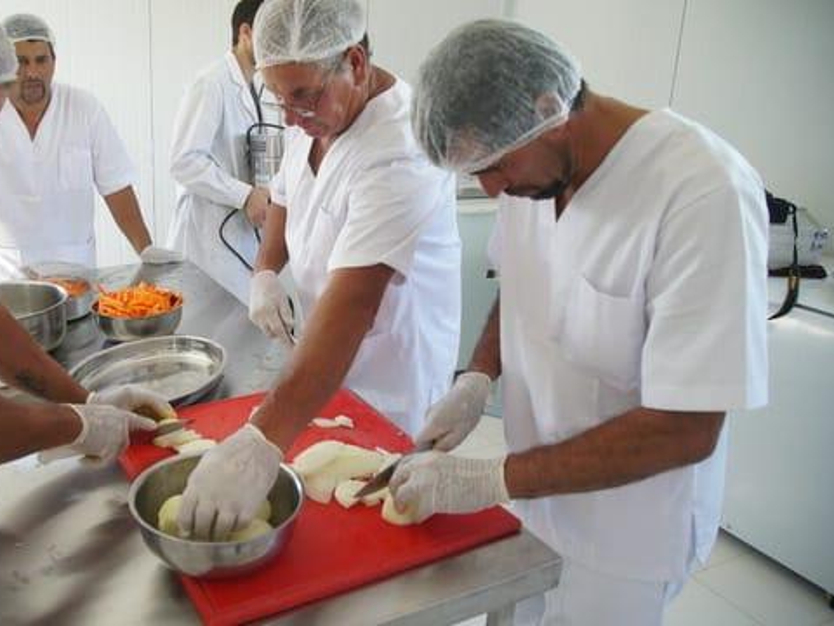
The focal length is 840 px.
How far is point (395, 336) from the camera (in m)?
1.887
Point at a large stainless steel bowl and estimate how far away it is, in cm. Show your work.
Position in the image: (209, 550)
Endpoints: (131, 510), (289, 536)
Apparent size = √((289 - 131)² + (536 - 510)²) = 160 px
Real size ≈ 21.7 cm
Distance from the camera = focal length · real size / apparent size = 840 · 21.7 / 160 = 113.9 cm
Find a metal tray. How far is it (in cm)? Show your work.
Position in the image: (157, 367)
Endpoints: (70, 371), (223, 366)
Apparent size = √((223 - 70)² + (371 - 366)²) = 153 px
Real size ≈ 33.9 cm
Distance from the camera = focal length · real size / apparent size = 840 · 33.9 / 153 = 186.1 cm
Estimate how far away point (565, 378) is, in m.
1.424
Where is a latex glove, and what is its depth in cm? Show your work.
Position in the image: (447, 484)
Endpoints: (390, 487), (504, 482)
Apparent size = √((504 - 390)² + (487 - 482)²) = 114 px
Real size ≈ 17.2 cm
Distance from the camera = focal length · real size / apparent size = 840 · 17.2 / 114 = 126.7 cm
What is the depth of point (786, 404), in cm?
234.7
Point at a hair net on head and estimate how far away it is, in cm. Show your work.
Position in the image: (490, 93)
Endpoints: (416, 134), (563, 51)
Apparent size = √((563 - 416)² + (134 - 51)²) = 169 px
Real size ≈ 24.8 cm
Distance from the camera = focal length · real size / apparent size = 840 · 24.8 / 169 = 123.3 cm
